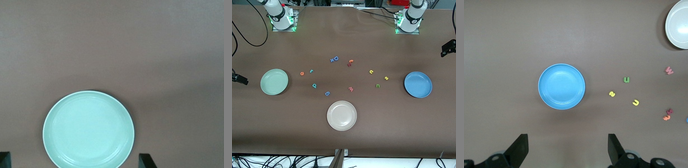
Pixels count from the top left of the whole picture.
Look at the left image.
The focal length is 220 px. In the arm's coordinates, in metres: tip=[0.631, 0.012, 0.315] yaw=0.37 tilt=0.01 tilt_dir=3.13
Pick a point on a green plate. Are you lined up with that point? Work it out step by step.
Green plate: at (88, 134)
Going straight down, the gripper lands at: (86, 92)
Gap right in the image ≈ 0.003 m
Gap up in the image ≈ -0.099 m
Image right, in the arm's axes = (cos(yaw), sin(yaw)) = (cos(0.37), sin(0.37)) = (0.932, 0.362)
Image up, in the arm's axes = (-sin(yaw), cos(yaw)) = (-0.362, 0.932)
Move = gap right × image right + gap up × image up = 0.003 × (0.932, 0.362) + (-0.099) × (-0.362, 0.932) = (0.039, -0.091) m
Target = tip + move = (0.631, 0.012) + (0.039, -0.091) = (0.670, -0.079) m
Length of the move = √(0.039² + (-0.091)²) = 0.099 m
Lined up (within 0.02 m)? 0.099 ≥ 0.02, so no
